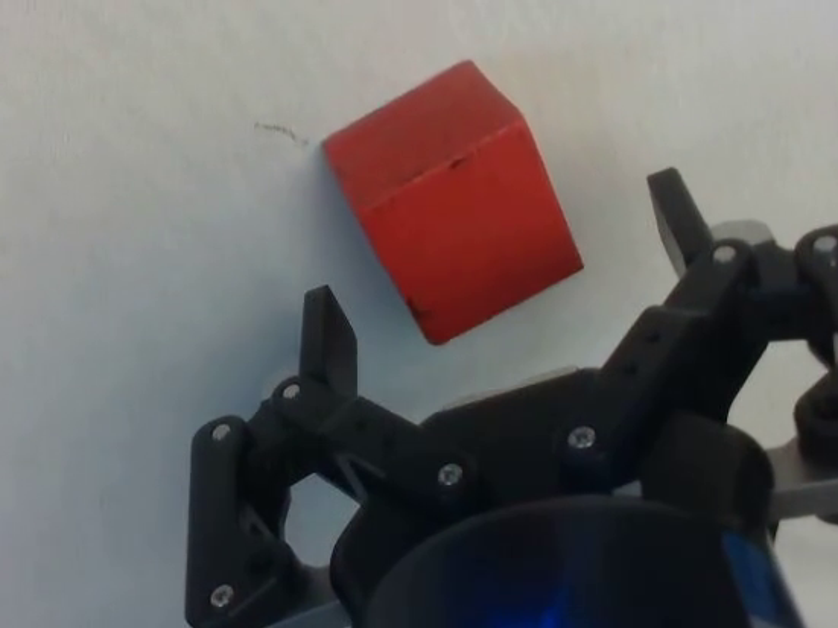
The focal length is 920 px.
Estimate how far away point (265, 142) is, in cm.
26.4
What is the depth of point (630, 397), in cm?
13.9
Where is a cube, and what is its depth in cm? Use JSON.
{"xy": [449, 201], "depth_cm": 23.3}
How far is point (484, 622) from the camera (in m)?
0.112
